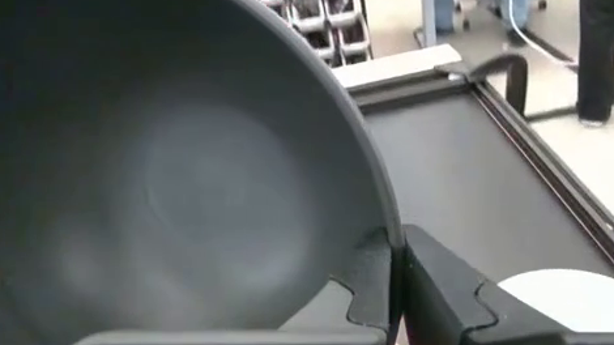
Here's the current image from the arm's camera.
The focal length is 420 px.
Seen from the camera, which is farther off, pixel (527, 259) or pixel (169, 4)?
Pixel (527, 259).
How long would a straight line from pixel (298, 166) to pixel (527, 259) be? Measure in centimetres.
31.9 cm.
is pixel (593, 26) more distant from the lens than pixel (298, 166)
Yes.
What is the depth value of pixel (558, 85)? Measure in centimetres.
192.9 cm.
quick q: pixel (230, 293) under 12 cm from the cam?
No.
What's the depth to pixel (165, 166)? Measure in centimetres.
15.7 cm.
